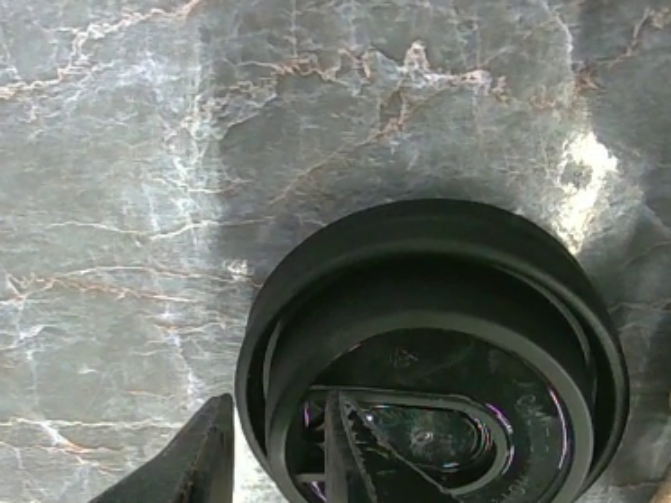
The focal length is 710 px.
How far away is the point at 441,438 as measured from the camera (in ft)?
0.510

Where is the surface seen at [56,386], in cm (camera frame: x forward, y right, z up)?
(18.6, -7.6, -3.7)

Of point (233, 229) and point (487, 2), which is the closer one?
point (487, 2)

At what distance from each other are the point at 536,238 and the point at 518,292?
1.6cm

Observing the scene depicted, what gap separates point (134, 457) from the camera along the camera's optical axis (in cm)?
19.7

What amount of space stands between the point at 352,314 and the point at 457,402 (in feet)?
0.097

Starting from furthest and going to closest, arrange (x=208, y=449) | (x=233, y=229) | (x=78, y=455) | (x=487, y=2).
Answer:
(x=78, y=455)
(x=233, y=229)
(x=487, y=2)
(x=208, y=449)

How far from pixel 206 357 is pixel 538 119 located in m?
0.097

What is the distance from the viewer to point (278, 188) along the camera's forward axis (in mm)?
160

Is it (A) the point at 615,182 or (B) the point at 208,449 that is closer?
(B) the point at 208,449

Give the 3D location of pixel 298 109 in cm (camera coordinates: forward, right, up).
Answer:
(15.3, -0.8, 3.0)

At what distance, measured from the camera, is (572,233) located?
16.5cm

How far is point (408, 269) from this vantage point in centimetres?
14.6

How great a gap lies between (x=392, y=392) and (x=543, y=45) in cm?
7.6

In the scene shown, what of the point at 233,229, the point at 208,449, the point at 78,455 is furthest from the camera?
the point at 78,455

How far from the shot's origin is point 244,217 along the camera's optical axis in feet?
0.536

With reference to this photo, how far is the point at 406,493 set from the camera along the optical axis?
0.090 m

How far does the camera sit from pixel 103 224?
0.164 metres

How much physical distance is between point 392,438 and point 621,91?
8.7cm

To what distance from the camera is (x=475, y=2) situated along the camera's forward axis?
144 mm

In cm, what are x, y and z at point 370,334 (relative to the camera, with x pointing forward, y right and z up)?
(14.1, 0.7, -1.7)

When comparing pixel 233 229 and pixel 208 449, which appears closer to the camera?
pixel 208 449
